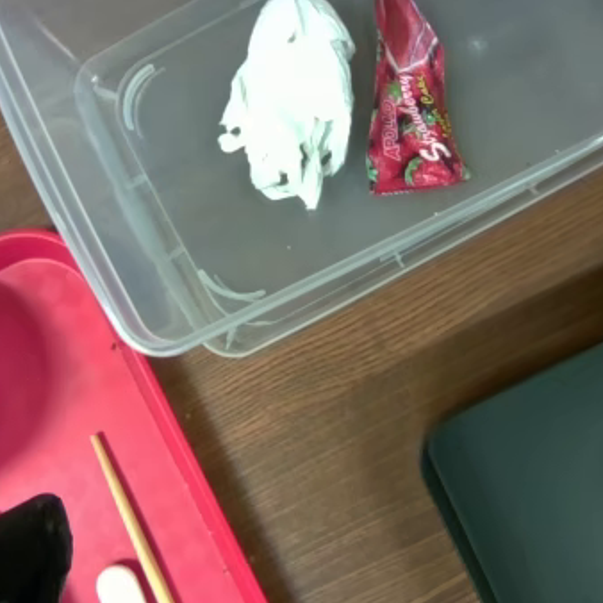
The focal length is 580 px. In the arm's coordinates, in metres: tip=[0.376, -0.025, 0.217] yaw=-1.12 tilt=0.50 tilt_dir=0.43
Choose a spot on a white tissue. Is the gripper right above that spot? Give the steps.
White tissue: at (286, 120)
Where the gripper would land: (342, 403)
Offset right in the image ≈ -0.030 m
Offset up in the image ≈ 0.148 m
Image right, in the arm's axes = (cos(yaw), sin(yaw)) = (cos(-1.12), sin(-1.12)) = (0.436, -0.900)
Image up, in the arm's axes = (-sin(yaw), cos(yaw)) = (0.900, 0.436)
Move = offset right · image right + offset up · image up = -0.030 · (0.436, -0.900) + 0.148 · (0.900, 0.436) = (0.120, 0.092) m
Goal = tip + move = (0.376, -0.025) + (0.120, 0.092) = (0.496, 0.067) m
Length of the move = √(0.120² + 0.092²) = 0.151 m
Lined up (within 0.02 m)? 0.151 ≥ 0.02, so no
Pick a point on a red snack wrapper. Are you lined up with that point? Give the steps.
Red snack wrapper: at (413, 150)
Where the gripper would land: (342, 403)
Offset right in the image ≈ 0.037 m
Offset up in the image ≈ 0.136 m
Image right, in the arm's axes = (cos(yaw), sin(yaw)) = (cos(-1.12), sin(-1.12)) = (0.436, -0.900)
Image up, in the arm's axes = (-sin(yaw), cos(yaw)) = (0.900, 0.436)
Move = offset right · image right + offset up · image up = 0.037 · (0.436, -0.900) + 0.136 · (0.900, 0.436) = (0.139, 0.026) m
Goal = tip + move = (0.376, -0.025) + (0.139, 0.026) = (0.515, 0.001) m
Length of the move = √(0.139² + 0.026²) = 0.141 m
Lined up (within 0.02 m)? 0.141 ≥ 0.02, so no
